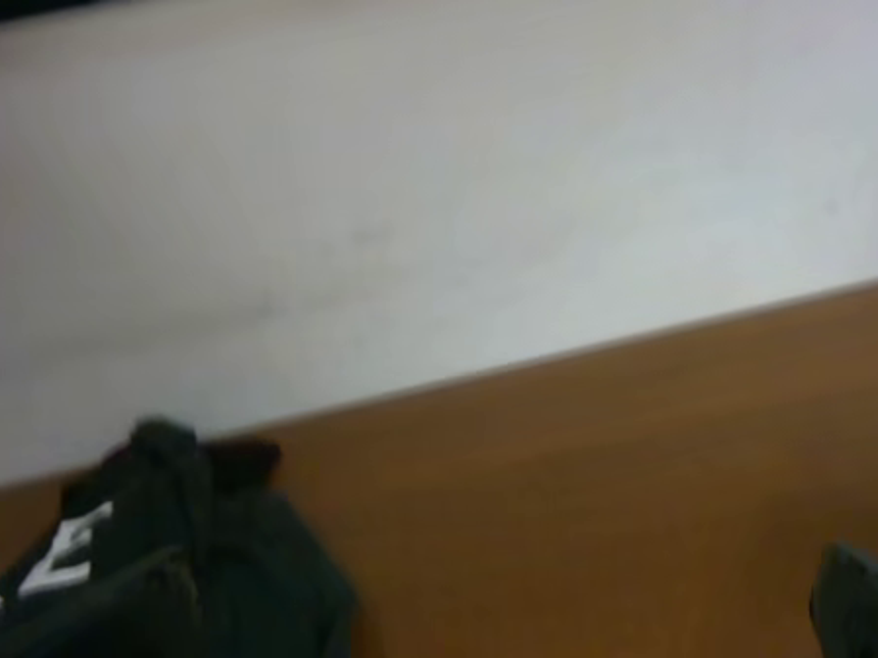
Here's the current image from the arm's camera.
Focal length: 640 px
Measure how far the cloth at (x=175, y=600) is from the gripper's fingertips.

4.7 centimetres

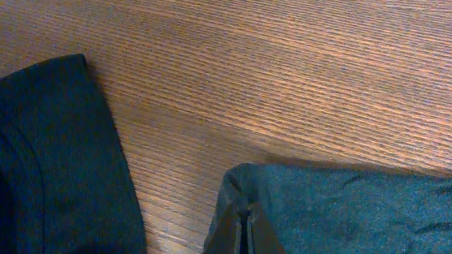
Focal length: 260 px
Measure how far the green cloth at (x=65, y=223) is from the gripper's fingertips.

11.8 centimetres

